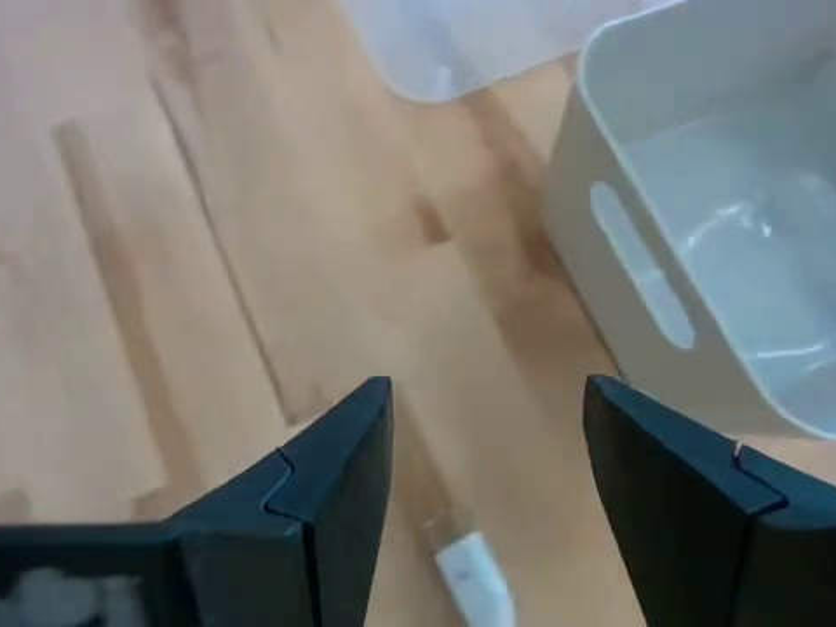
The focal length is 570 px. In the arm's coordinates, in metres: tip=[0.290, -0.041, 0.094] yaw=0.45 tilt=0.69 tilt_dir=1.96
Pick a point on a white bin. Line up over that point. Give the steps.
White bin: pixel (777, 209)
Spot straight below the gripper: (464, 451)
Gap right in the picture ≈ 0.141 m
Gap up in the picture ≈ 0.105 m
Picture right, in the arm's axes = (cos(yaw), sin(yaw)) = (cos(0.45), sin(0.45)) = (0.900, 0.435)
Picture up, in the arm's axes = (-sin(yaw), cos(yaw)) = (-0.435, 0.900)
Move = gap right · picture right + gap up · picture up = 0.141 · (0.900, 0.435) + 0.105 · (-0.435, 0.900) = (0.081, 0.156) m
New position = tip + move = (0.290, -0.041) + (0.081, 0.156) = (0.371, 0.115) m
Distance to move = √(0.081² + 0.156²) = 0.176 m
Lined up already (within 0.02 m)? 0.176 ≥ 0.02, so no
